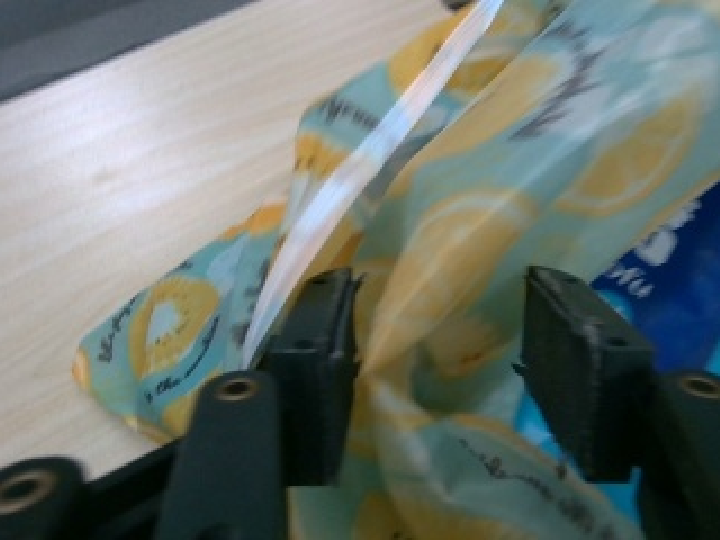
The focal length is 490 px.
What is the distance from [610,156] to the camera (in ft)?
0.40

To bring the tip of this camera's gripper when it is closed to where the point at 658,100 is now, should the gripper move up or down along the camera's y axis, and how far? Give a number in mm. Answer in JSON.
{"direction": "up", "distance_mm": 52}

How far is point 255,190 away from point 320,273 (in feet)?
0.51

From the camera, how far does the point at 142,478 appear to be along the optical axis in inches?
2.65

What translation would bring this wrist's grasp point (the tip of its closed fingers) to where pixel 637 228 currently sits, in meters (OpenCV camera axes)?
(0.051, -0.018, 0.005)

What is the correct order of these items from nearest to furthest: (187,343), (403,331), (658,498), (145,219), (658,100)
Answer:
(658,498) → (403,331) → (658,100) → (187,343) → (145,219)

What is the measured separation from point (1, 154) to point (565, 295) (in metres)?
0.30

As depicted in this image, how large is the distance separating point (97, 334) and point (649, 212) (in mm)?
199

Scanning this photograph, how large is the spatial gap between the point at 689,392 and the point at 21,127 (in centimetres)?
33.3

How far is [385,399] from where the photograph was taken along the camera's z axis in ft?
0.30

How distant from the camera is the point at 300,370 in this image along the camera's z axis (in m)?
0.07

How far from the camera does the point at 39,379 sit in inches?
8.08

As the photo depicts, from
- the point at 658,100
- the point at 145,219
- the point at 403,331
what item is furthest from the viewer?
the point at 145,219

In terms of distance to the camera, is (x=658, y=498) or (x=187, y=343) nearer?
(x=658, y=498)

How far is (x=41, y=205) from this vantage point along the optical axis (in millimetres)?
253

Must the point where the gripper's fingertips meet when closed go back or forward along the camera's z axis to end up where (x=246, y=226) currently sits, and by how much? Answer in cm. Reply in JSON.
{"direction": "forward", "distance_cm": 9.9}

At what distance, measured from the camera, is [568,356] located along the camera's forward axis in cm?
7.8

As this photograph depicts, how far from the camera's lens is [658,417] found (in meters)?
0.06

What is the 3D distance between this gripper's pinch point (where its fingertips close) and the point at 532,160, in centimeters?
4.2

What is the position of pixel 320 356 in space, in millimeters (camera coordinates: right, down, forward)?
(-6, 13, 73)

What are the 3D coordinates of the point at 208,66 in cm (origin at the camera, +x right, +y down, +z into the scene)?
(-8.9, -12.1, 29.8)

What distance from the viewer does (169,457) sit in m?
0.07

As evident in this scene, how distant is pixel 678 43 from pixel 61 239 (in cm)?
25.8

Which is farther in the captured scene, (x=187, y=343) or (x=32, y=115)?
(x=32, y=115)

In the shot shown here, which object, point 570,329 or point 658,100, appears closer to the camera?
point 570,329

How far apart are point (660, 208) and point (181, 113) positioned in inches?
9.69

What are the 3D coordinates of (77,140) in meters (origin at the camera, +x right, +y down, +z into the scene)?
(-0.150, -0.069, 0.275)
